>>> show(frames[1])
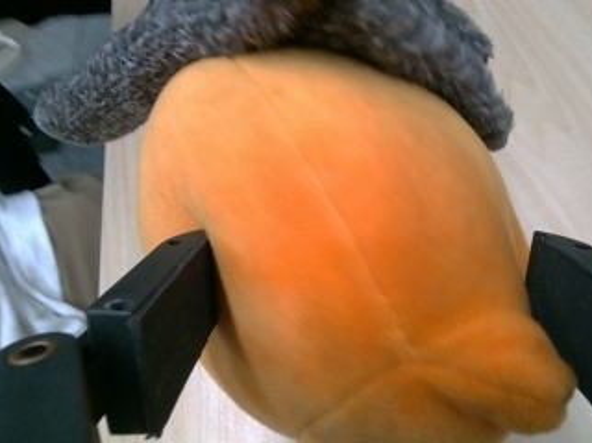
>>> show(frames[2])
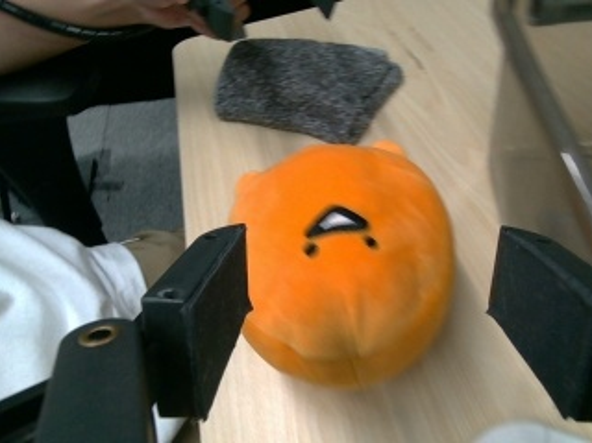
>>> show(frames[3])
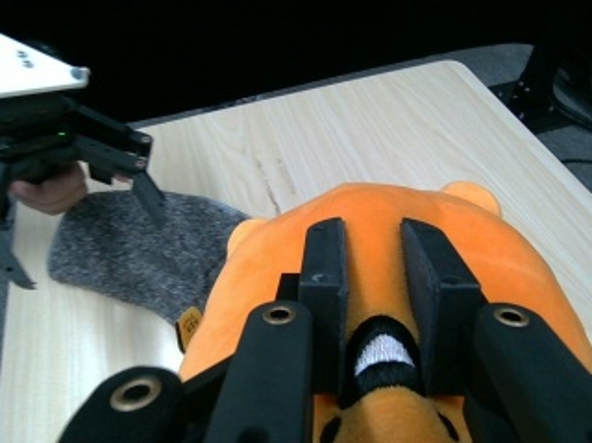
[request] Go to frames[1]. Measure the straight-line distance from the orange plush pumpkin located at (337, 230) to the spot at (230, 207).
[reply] Around 2.2 cm.
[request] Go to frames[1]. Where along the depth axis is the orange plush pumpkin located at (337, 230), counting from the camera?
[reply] Around 7.2 cm.
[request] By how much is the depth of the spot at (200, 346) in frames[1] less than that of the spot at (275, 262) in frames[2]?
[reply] 9.4 cm.
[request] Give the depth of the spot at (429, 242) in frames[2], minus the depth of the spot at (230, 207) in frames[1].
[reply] 10.5 cm.
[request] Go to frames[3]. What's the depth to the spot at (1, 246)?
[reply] Around 25.7 cm.
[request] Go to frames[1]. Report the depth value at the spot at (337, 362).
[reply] Around 7.3 cm.
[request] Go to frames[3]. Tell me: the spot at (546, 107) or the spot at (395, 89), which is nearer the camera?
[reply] The spot at (395, 89).
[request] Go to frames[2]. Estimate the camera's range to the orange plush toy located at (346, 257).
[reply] Around 16.8 cm.
